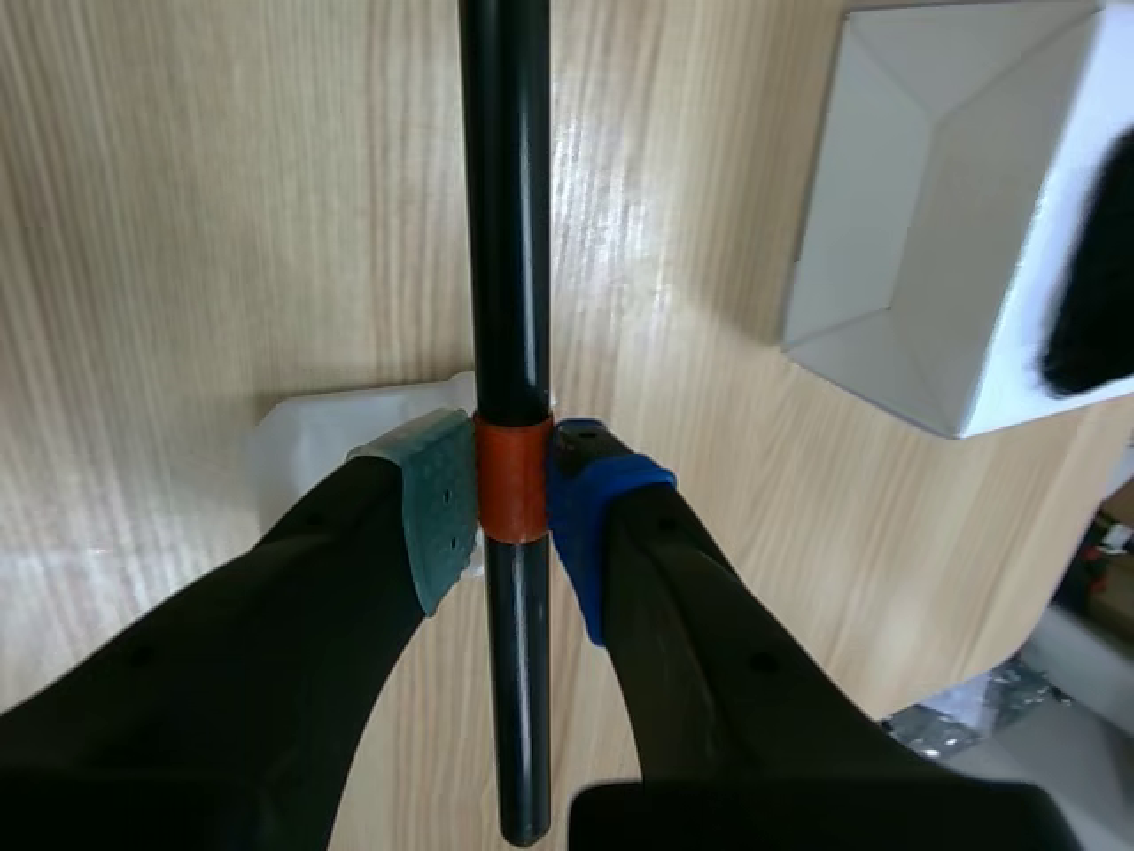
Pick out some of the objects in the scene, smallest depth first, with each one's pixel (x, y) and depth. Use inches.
- white plastic object: [300, 442], 7.2 in
- white box: [963, 151], 7.3 in
- black fuzzy object: [1090, 346], 7.8 in

